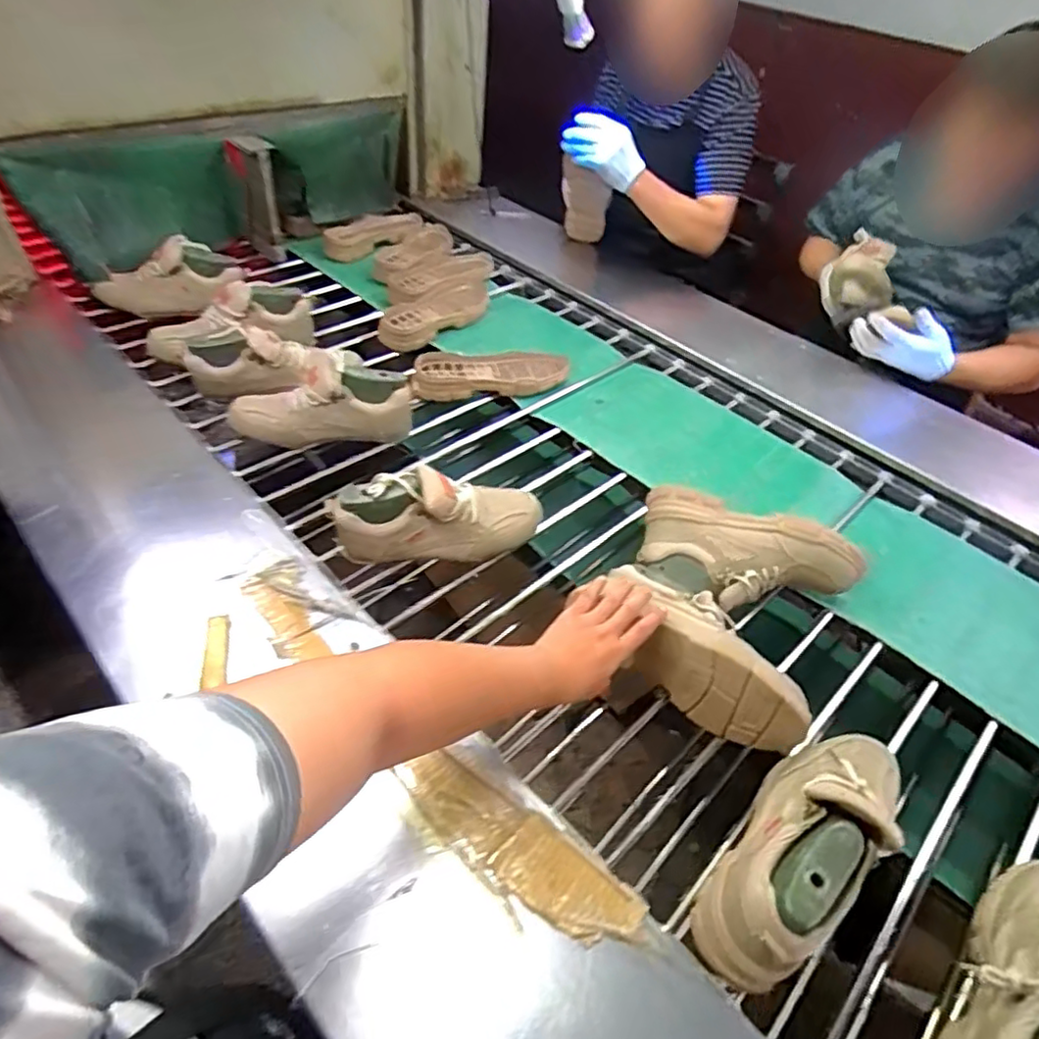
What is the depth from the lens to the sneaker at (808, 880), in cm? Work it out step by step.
Edges: (887, 746), (709, 968)
Physical size across the line of sight ≈ 25.0 cm
Size in the image = √((887 − 709)² + (968 − 746)²) = 285 px
Focal length ≈ 630 px
Distance = focal length × physical size / size in the image = 630 × 25.0 / 285 = 55.3 cm
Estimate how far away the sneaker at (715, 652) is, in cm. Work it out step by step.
Edges: (612, 571), (790, 752)
Physical size across the line of sight ≈ 29.0 cm
Size in the image = √((790 − 612)² + (752 − 571)²) = 254 px
Distance = focal length × physical size / size in the image = 630 × 29.0 / 254 = 71.9 cm
